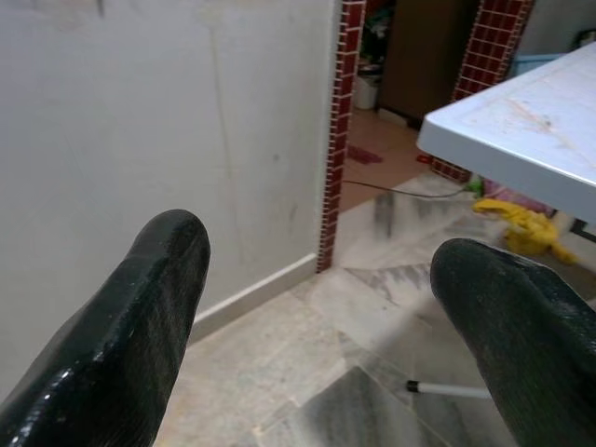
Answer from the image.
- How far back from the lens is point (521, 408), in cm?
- Point (521, 408) sits about 7.0 centimetres away.
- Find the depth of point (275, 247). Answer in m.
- That's 1.078 metres.
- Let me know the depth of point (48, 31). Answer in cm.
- I'd estimate 52.4 centimetres.
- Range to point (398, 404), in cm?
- The depth is 92.3 centimetres.
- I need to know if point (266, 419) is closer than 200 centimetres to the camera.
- yes
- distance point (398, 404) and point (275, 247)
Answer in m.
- 0.513 metres or so.
